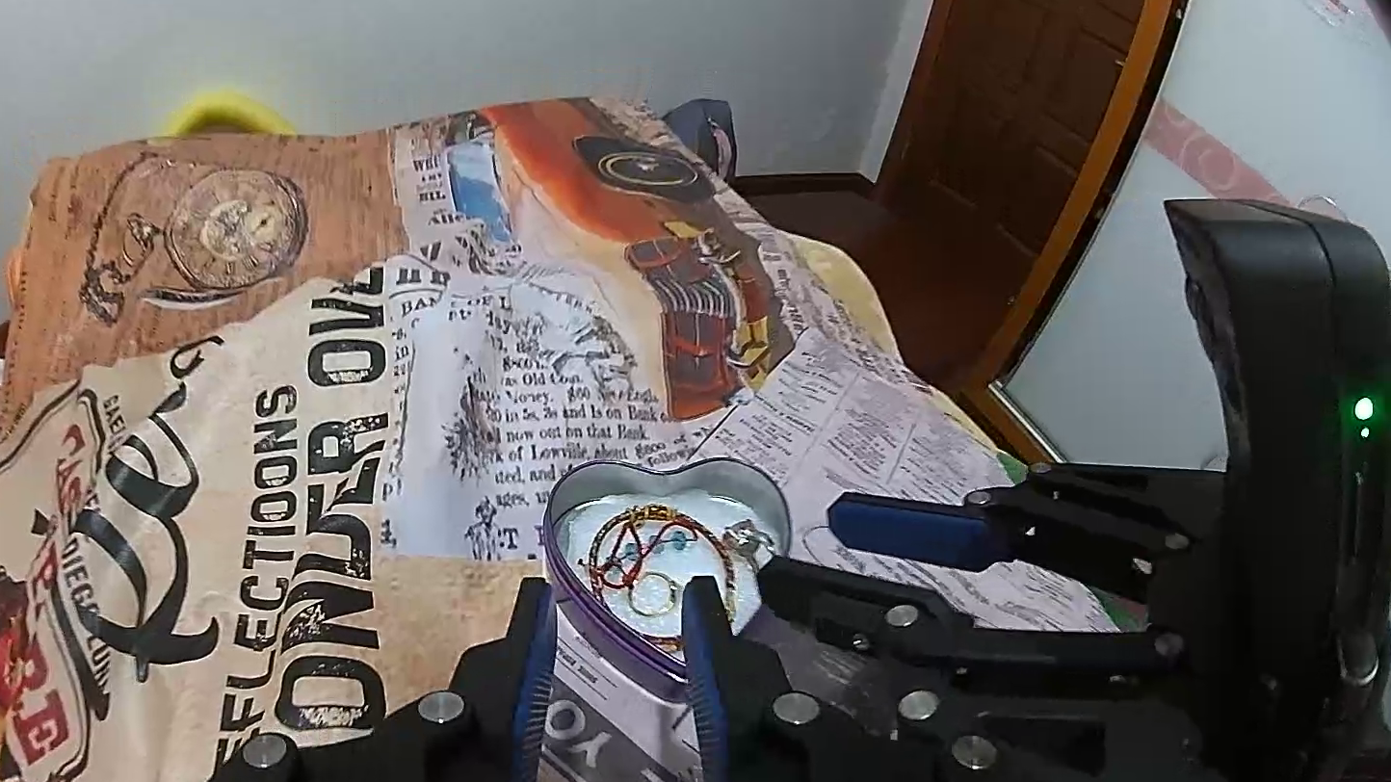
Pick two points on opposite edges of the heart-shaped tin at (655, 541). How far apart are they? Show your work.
Actual span ≈ 9.4 cm
Edge pixels: (571, 470), (749, 620)
Span in pixels = sqrt((749 - 571)^2 + (620 - 470)^2) = 233 px
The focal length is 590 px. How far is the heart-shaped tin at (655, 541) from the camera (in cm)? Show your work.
Depth = focal length * actual span / span in pixels = 590 * 9.4 / 233 = 23.8 cm
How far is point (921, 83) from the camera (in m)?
1.530
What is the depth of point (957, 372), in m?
1.347
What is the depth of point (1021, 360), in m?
1.070
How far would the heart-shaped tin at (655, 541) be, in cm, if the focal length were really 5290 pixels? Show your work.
Depth = focal length * actual span / span in pixels = 5290 * 9.4 / 233 = 213.4 cm
